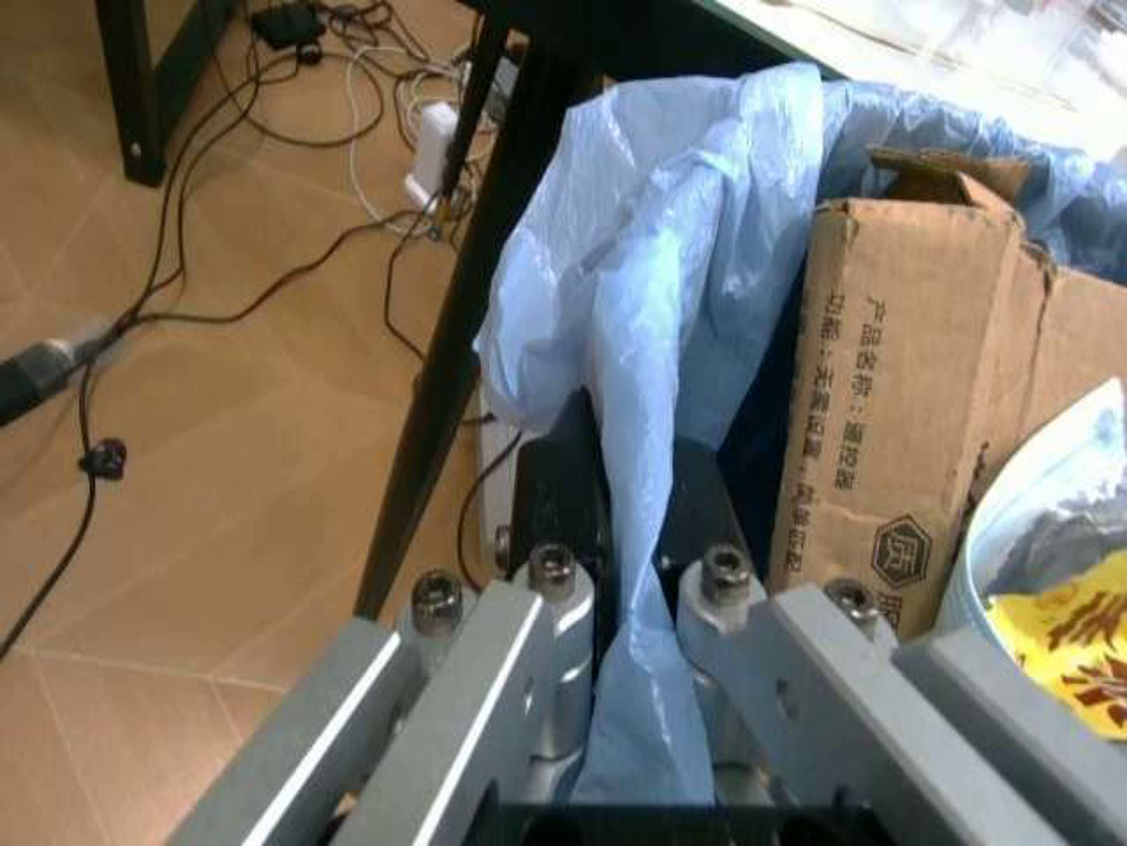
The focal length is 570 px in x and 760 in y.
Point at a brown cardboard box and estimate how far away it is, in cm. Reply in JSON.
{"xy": [948, 339], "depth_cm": 11.6}
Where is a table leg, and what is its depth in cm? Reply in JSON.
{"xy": [550, 83], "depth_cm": 34.5}
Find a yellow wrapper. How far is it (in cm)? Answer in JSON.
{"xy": [1066, 633], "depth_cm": 11.0}
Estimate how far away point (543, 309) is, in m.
0.145
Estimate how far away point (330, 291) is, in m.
1.066
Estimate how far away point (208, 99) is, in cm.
117.9
